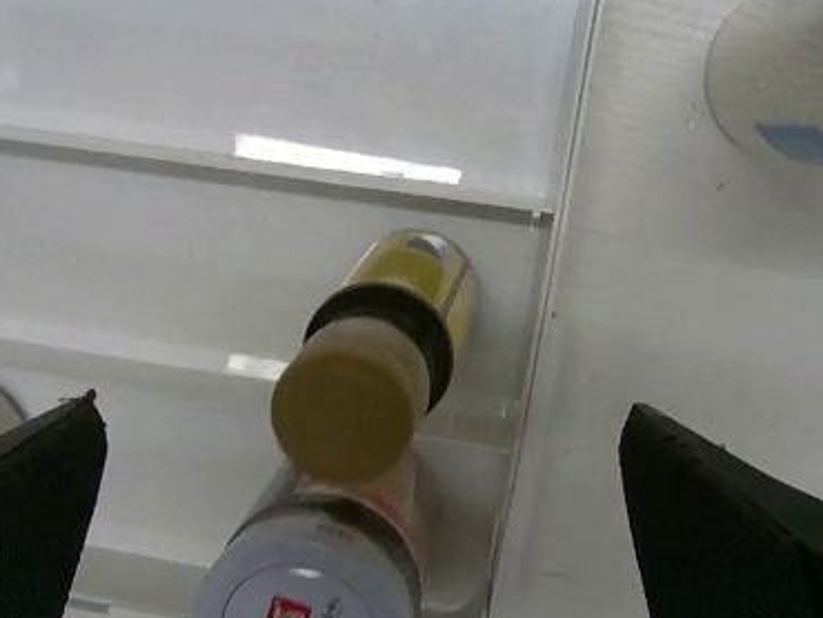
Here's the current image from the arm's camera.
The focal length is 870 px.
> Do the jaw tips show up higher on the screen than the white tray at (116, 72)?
no
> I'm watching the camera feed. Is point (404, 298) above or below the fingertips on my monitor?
above
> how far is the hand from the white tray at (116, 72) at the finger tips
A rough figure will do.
8 inches
